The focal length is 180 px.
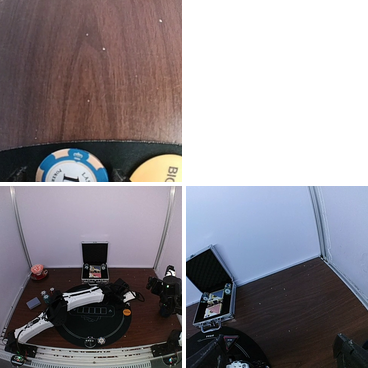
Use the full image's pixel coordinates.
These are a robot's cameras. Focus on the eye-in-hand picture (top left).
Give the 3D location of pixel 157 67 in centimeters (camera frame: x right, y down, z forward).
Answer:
(4.4, -1.5, 11.5)

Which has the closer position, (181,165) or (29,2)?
(181,165)

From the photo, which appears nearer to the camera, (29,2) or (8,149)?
(8,149)

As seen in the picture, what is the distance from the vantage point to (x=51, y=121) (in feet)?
0.38

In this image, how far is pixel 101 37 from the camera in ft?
0.41

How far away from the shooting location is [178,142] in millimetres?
102

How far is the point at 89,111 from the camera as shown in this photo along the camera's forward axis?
0.12m

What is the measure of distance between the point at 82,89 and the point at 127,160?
2.07 inches

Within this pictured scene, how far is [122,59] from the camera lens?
11.9cm

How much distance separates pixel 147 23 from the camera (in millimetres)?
122

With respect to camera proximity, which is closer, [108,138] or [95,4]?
[108,138]

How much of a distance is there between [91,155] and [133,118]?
1.36 inches

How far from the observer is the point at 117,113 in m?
0.11

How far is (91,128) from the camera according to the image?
0.11 meters

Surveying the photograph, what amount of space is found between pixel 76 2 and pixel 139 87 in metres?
0.08

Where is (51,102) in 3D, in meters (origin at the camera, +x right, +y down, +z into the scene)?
(-0.026, 0.008, 0.120)

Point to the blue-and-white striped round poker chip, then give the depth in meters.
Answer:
[73,180], 0.089 meters

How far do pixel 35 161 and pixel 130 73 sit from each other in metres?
0.08
